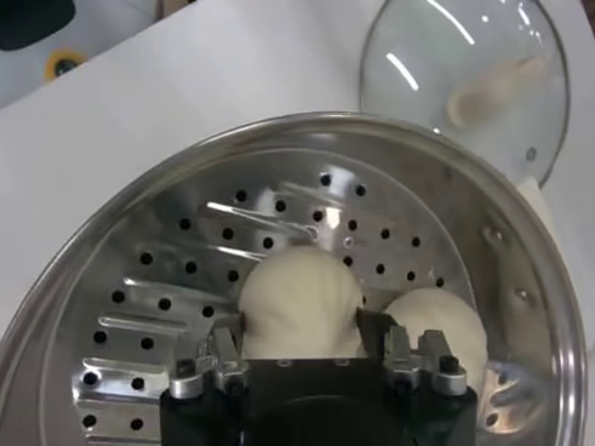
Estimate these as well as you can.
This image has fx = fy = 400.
<question>Is it more than 33cm from the camera to the spot at (149, 289)?</question>
<answer>no</answer>
<question>Please report the distance between the lens and the spot at (11, 126). Measure in centimetres.</question>
<answer>about 31.7cm</answer>
<question>Along the viewing direction, how far away is the spot at (541, 115) (centimetres)?</question>
<answer>about 49.9cm</answer>
<question>Estimate the true distance between the spot at (149, 289) and the spot at (11, 126). Measure in centimetres.</question>
<answer>about 21.6cm</answer>
<question>the depth at the spot at (556, 68) (centimetres)?</question>
<answer>about 50.5cm</answer>
<question>At what distance from the camera does the spot at (496, 343) appear (centimetres)?</question>
<answer>about 27.2cm</answer>
